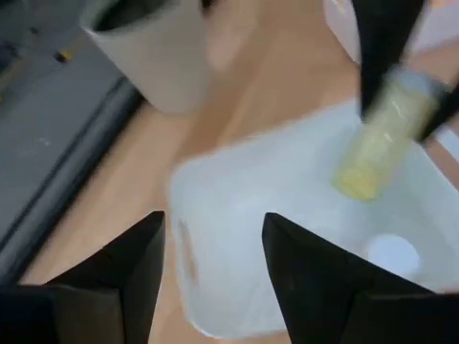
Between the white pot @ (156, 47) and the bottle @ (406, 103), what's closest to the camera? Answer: Between the white pot @ (156, 47) and the bottle @ (406, 103), the one that comes first in depth is the bottle.
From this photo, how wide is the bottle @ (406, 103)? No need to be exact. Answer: Edge to edge, the bottle @ (406, 103) spans 2 centimetres.
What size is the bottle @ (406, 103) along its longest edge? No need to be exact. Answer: At its longest, the bottle @ (406, 103) measures roughly 7 centimetres.
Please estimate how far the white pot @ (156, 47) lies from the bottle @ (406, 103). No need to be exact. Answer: The actual distance between the white pot @ (156, 47) and the bottle @ (406, 103) is close to 25 centimetres.
